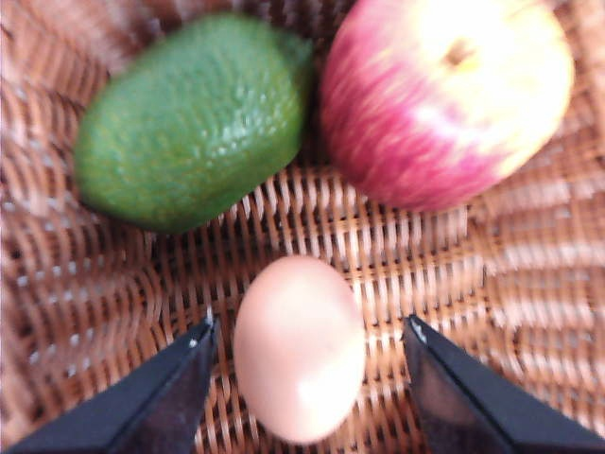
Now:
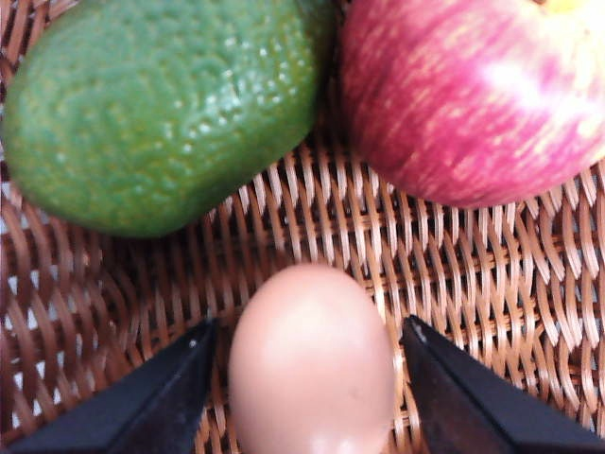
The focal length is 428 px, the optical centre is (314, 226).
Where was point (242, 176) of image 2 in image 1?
[247, 186]
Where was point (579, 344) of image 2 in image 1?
[520, 325]
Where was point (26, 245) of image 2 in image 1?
[83, 238]
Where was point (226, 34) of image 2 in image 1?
[237, 85]
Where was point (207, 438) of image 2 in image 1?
[215, 402]
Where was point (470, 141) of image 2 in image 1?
[407, 158]
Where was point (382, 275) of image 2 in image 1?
[358, 269]
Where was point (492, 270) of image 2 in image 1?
[449, 265]
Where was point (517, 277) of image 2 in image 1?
[469, 271]
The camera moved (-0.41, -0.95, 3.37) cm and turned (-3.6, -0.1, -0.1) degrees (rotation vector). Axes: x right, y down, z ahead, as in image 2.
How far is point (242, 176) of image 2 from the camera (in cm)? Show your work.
Same point in image 1: (247, 186)
Lens distortion: small
With the camera's turn undone = (247, 186) rotated by (3.6, 0.1, 0.1) degrees = (247, 159)
Disparity in y = 159 − 176 = -17 px
Pixels from centre = 159 − 226 = -67 px
Depth = (focal length × move down − pixels from centre × move ahead) / disparity = (428 × (-0.95) − (-67) × 3.37) / (-17) = (-406.6 − (-225.79)) / (-17) = -180.81 / (-17) = 10.6 cm
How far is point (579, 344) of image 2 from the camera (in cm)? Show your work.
Same point in image 1: (520, 325)
Lens distortion: small
With the camera's turn undone = (520, 325) rotated by (3.6, 0.1, 0.1) degrees = (518, 297)
Disparity in x = 518 − 579 = -61 px
Pixels from centre = 518 − 314 = 204 px
Depth = (focal length × move right − pixels from centre × move ahead) / disparity = (428 × (-0.41) − 204 × 3.37) / (-61) = (-175.48 − 687.48) / (-61) = -862.96 / (-61) = 14.1 cm
